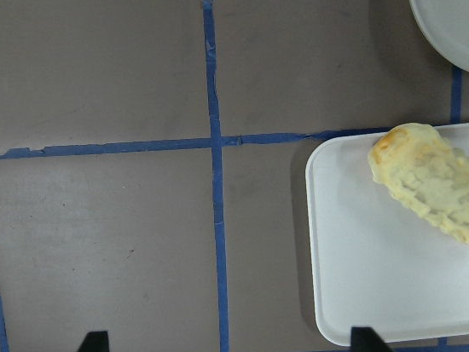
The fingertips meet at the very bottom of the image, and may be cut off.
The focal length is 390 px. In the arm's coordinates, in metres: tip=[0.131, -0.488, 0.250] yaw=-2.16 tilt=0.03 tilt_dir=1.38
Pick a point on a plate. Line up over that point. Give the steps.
Plate: at (390, 274)
Spot straight below the gripper: (218, 224)
Error right in the picture ≈ 0.182 m
Error up in the picture ≈ -0.056 m
Picture right, in the arm's axes = (cos(yaw), sin(yaw)) = (cos(-2.16), sin(-2.16)) = (-0.556, -0.831)
Picture up, in the arm's axes = (-sin(yaw), cos(yaw)) = (0.831, -0.556)
Move = error right × picture right + error up × picture up = 0.182 × (-0.556, -0.831) + (-0.056) × (0.831, -0.556) = (-0.148, -0.120) m
Target = tip + move = (0.131, -0.488) + (-0.148, -0.120) = (-0.017, -0.608) m
Distance to move = √((-0.148)² + (-0.120)²) = 0.191 m
Lined up before moving (within 0.02 m)? 0.191 ≥ 0.02, so no
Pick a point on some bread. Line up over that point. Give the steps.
Bread: at (414, 162)
Spot straight below the gripper: (218, 224)
Error right in the picture ≈ 0.176 m
Error up in the picture ≈ 0.064 m
Picture right, in the arm's axes = (cos(yaw), sin(yaw)) = (cos(-2.16), sin(-2.16)) = (-0.556, -0.831)
Picture up, in the arm's axes = (-sin(yaw), cos(yaw)) = (0.831, -0.556)
Move = error right × picture right + error up × picture up = 0.176 × (-0.556, -0.831) + 0.064 × (0.831, -0.556) = (-0.045, -0.182) m
Target = tip + move = (0.131, -0.488) + (-0.045, -0.182) = (0.086, -0.670) m
Distance to move = √((-0.045)² + (-0.182)²) = 0.187 m
Lined up before moving (within 0.02 m)? 0.187 ≥ 0.02, so no
